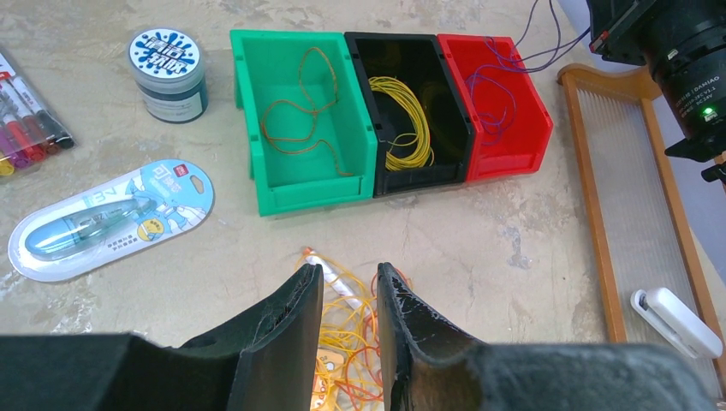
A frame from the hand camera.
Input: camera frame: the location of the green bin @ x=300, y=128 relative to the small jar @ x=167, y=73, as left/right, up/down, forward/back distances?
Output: 0.105 m right, 0.030 m down, 0.097 m forward.
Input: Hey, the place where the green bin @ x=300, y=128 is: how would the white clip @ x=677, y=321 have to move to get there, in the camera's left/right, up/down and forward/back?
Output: 0.451 m left, 0.230 m up, 0.004 m back.
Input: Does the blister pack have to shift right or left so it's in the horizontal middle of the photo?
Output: Right.
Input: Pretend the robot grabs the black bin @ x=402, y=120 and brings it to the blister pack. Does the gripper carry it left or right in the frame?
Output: Left.
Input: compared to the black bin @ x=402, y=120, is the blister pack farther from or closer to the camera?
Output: Closer.
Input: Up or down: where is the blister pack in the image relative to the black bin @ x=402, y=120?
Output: Down.
